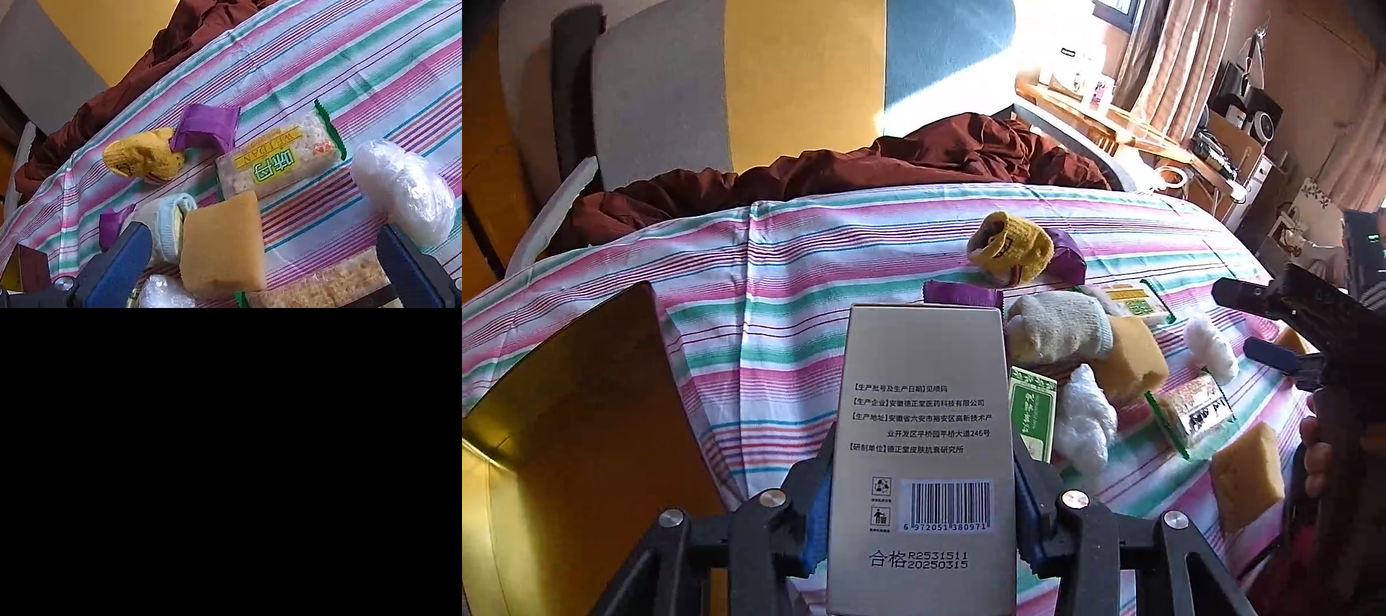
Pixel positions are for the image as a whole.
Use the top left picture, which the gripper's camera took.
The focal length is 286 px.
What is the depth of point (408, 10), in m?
0.26
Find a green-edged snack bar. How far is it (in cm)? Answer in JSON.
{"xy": [283, 158], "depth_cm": 21.1}
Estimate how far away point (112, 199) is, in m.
0.31
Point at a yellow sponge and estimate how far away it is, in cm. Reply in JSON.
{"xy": [223, 246], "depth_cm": 17.8}
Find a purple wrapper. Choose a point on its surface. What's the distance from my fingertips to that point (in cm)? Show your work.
Where the fingertips would meet: at (265, 219), depth: about 12.9 cm
Purple wrapper: at (207, 126), depth: about 25.2 cm
Forward = object depth - fingertip depth = 25.2 - 12.9 = 12.3 cm
Right of the fingertips: about -5.1 cm
Down from the fingertips: about -5.0 cm
Distance = sqrt(forward^2 + right^2 + down^2) = sqrt(12.3^2 + (-5.1)^2 + (-5.0)^2) = 14.2 cm
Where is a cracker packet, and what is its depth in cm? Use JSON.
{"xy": [326, 304], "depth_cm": 14.3}
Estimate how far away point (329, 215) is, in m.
0.19
